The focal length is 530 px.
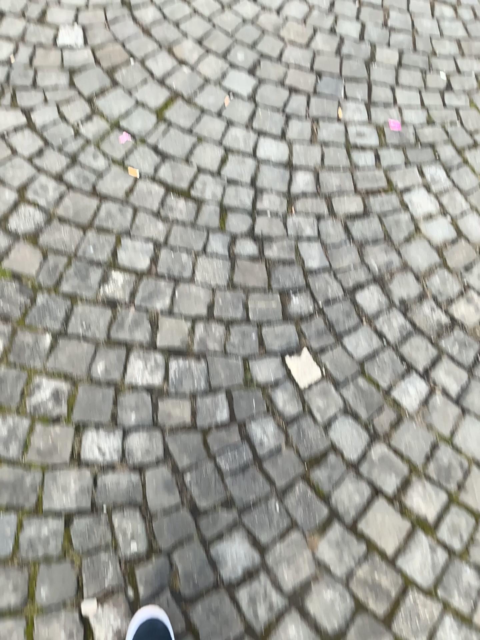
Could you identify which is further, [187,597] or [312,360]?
[312,360]

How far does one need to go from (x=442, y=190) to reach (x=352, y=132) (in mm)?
348

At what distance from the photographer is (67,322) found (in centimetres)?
136

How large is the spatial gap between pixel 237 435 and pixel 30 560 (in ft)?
1.70

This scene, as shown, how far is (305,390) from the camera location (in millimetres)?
1348

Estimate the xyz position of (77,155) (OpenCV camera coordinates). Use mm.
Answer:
(-487, -479, 1601)

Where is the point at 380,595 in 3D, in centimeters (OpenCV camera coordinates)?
(31, 61, 116)

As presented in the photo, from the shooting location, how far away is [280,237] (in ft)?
5.09

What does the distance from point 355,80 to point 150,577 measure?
5.47 ft

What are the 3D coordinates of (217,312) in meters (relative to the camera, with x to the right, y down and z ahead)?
(-0.06, 0.00, 1.42)

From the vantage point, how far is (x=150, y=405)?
4.22 ft

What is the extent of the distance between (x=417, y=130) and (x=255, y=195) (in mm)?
643

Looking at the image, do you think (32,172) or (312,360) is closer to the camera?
(312,360)

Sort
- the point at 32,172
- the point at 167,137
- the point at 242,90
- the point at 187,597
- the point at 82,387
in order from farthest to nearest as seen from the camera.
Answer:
1. the point at 242,90
2. the point at 167,137
3. the point at 32,172
4. the point at 82,387
5. the point at 187,597

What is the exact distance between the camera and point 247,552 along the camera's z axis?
1.17 metres

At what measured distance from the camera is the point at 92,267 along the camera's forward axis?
1439mm

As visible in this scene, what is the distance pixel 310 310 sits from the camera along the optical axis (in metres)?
1.45

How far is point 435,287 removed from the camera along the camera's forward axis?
5.03 feet

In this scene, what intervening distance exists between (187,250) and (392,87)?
39.1 inches

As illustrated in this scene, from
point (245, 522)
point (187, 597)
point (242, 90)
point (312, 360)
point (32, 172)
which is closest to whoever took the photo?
point (187, 597)

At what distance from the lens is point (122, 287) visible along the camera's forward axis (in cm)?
142

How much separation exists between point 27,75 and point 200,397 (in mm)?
1214

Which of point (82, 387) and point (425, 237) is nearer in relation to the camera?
point (82, 387)
